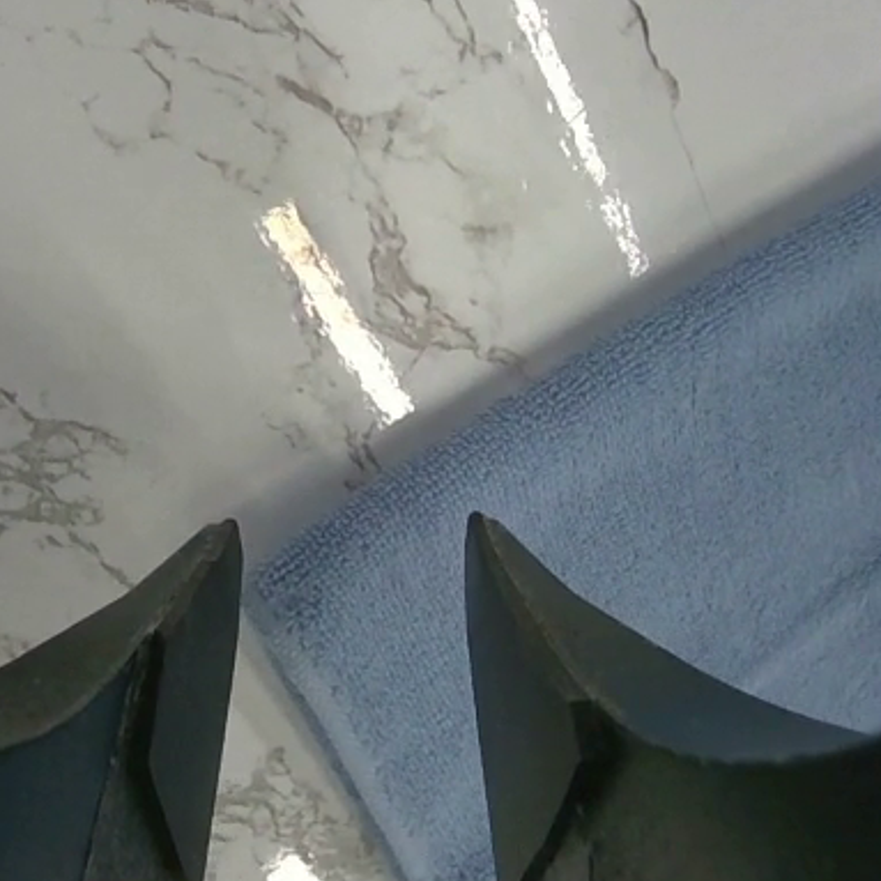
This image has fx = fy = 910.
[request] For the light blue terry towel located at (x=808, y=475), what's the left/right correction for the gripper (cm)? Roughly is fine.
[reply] right 11
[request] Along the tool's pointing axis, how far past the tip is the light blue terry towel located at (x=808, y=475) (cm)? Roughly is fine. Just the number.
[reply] 5
